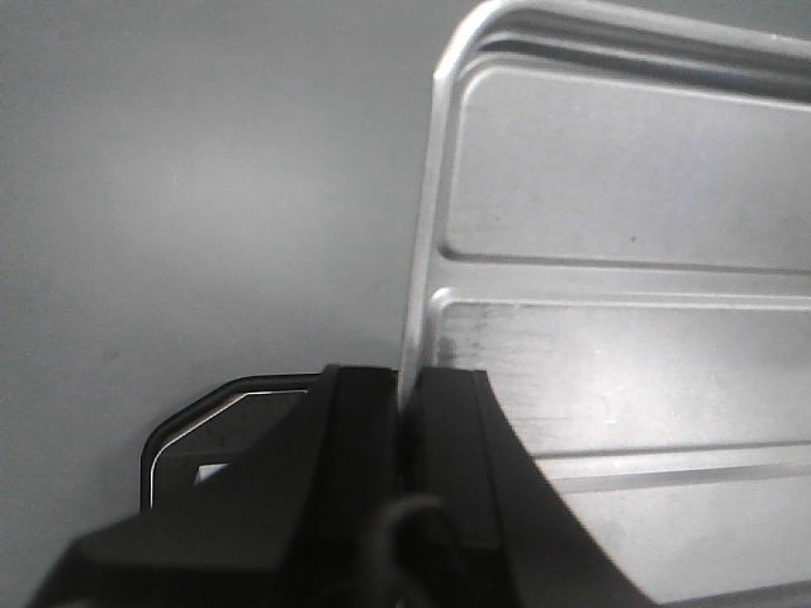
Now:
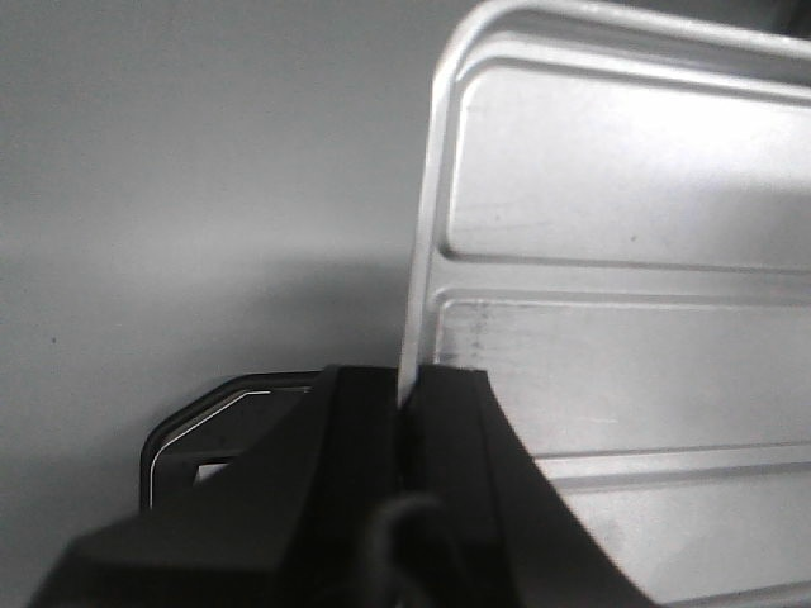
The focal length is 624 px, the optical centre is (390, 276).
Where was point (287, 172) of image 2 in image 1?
[287, 173]
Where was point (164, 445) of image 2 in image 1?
[164, 446]
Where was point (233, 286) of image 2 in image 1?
[234, 286]
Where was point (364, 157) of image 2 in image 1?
[364, 158]
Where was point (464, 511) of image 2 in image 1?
on the gripper
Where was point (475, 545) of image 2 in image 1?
on the gripper
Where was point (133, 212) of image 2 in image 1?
[135, 212]
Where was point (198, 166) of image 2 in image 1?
[199, 167]
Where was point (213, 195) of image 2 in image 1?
[214, 196]
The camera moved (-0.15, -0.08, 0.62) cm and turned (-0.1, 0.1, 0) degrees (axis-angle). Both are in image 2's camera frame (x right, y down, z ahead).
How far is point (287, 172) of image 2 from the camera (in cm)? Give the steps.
Match in image 1: (287, 173)
Lens distortion: small
With the camera's turn undone = (287, 173) rotated by (0.1, -0.1, 0) degrees = (286, 172)
Shift in x = 286 - 287 = -1 px, too small to triangulate
Depth ≈ 98.2 cm
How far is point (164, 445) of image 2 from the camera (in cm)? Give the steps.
Match in image 1: (164, 446)
Lens distortion: small
With the camera's turn undone = (164, 446) rotated by (0.1, -0.1, 0) degrees = (163, 445)
Shift in x = 163 - 164 = -1 px, too small to triangulate
Depth ≈ 81.4 cm
